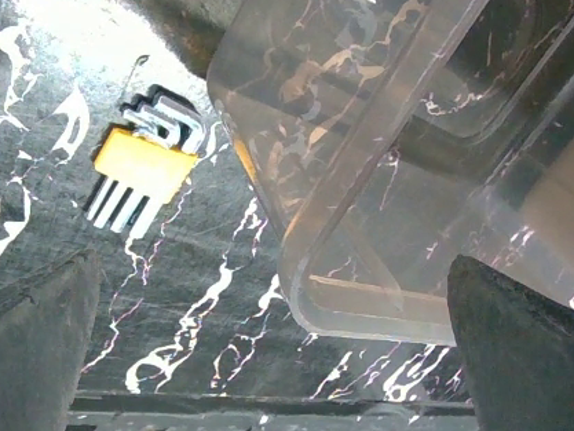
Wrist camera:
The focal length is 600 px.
Out of the spot at pixel column 545, row 62 and the spot at pixel column 420, row 324, which one is the farther away?
=> spot at pixel column 545, row 62
How far is the spot at pixel column 236, row 287 from me, looking through this camera in centimetres? Just the number.
=> 29.6
Give me the depth of the spot at pixel column 523, row 76. (Unit: centimetres) Just the number.
=> 29.3
